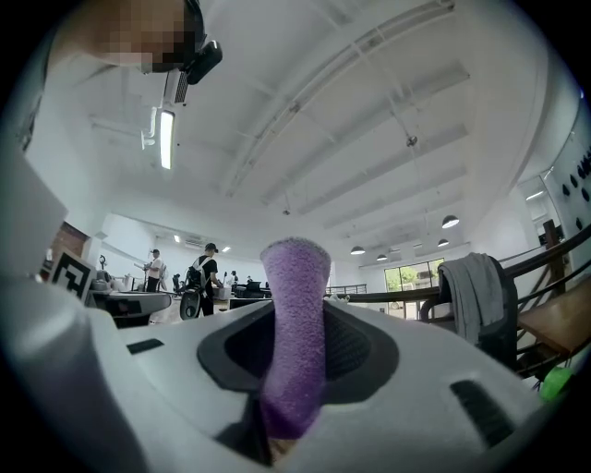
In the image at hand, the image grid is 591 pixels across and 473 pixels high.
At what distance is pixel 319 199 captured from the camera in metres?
4.178

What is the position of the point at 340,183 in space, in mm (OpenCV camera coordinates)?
(1116, -1280, 3485)

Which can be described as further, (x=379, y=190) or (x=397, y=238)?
(x=397, y=238)

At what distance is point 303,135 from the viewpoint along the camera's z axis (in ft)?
7.317

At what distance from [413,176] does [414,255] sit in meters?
3.682

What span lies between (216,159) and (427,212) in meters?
6.313

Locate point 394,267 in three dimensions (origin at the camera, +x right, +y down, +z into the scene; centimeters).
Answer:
(439.8, 164.5, 546.0)

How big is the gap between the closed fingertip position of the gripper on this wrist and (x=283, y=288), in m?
0.022

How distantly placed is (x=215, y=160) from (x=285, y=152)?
1.509m

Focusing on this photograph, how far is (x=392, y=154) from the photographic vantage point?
2.449 metres

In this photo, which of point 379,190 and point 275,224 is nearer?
point 379,190

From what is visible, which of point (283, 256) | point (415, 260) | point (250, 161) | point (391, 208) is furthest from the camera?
point (415, 260)

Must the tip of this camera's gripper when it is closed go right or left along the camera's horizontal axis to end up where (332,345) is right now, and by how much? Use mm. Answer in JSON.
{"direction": "right", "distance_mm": 29}

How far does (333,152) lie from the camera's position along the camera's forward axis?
2.455 m

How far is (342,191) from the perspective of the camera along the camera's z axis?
3.674 metres

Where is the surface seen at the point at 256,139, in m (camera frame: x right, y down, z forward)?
(-0.730, -1.605, 2.086)

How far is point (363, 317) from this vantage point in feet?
0.229

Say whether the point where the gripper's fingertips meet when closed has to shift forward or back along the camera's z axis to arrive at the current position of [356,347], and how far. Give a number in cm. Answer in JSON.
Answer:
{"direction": "back", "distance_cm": 5.0}

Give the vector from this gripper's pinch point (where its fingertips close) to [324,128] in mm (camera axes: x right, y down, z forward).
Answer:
(475, -1881, 2006)

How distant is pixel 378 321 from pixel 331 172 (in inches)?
137.88

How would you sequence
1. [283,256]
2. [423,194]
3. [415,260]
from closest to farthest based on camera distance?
[283,256], [423,194], [415,260]

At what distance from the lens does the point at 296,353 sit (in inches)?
2.85

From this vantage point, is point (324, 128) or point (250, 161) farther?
point (250, 161)

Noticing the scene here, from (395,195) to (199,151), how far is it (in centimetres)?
510.4

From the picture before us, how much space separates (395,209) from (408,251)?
7.814ft

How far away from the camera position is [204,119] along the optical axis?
162.6 cm

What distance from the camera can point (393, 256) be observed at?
5495 mm
